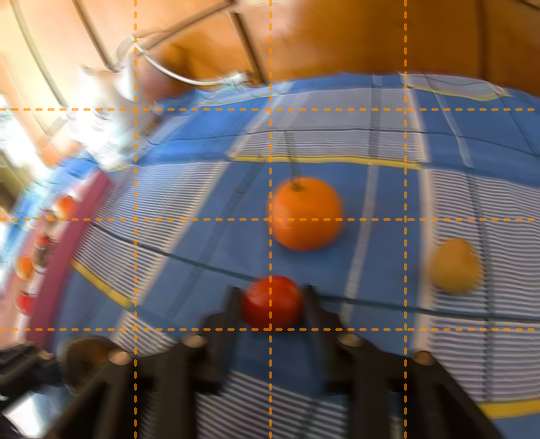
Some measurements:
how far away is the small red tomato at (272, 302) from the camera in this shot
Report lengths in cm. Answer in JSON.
{"value_cm": 10.1}

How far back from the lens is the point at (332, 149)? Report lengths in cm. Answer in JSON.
{"value_cm": 19.5}

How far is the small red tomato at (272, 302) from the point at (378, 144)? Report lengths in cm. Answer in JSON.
{"value_cm": 15.5}

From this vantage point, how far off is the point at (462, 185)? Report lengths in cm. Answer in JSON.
{"value_cm": 13.1}

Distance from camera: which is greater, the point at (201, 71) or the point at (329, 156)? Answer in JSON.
{"value": "point at (201, 71)"}

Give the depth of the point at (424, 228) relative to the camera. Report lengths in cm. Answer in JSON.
{"value_cm": 12.4}

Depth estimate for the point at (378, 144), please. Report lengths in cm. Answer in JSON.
{"value_cm": 18.3}

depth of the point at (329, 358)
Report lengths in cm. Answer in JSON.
{"value_cm": 6.9}

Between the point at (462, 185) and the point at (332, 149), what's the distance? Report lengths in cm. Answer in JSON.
{"value_cm": 10.9}

